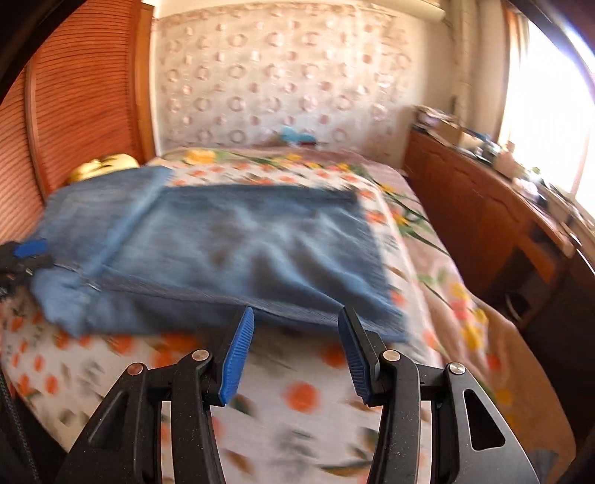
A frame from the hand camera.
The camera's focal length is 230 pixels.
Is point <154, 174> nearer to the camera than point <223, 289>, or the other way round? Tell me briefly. Point <223, 289>.
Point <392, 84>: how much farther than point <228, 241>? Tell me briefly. Roughly 120.4 centimetres.
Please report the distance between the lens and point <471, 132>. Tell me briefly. It's 110.5 centimetres away.
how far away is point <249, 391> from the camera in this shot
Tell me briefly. Depth: 13.0 centimetres.
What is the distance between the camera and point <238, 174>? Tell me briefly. Its depth is about 36.5 centimetres.
